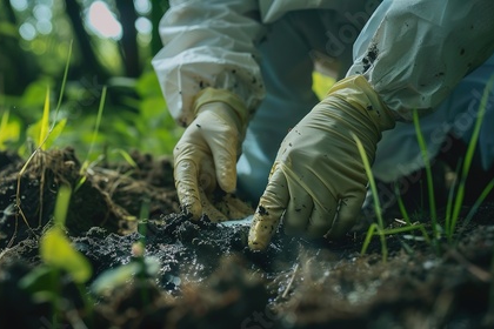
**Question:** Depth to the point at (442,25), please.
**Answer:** 92.9 cm or so.

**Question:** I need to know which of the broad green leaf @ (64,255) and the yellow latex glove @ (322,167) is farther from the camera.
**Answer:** It would be the yellow latex glove.

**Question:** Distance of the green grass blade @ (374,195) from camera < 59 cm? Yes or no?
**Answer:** no

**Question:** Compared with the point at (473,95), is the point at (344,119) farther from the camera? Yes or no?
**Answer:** no

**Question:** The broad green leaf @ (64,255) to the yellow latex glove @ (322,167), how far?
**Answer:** Roughly 36.5 cm in a straight line.

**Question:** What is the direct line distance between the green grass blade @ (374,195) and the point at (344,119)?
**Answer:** 17.6 cm or so.

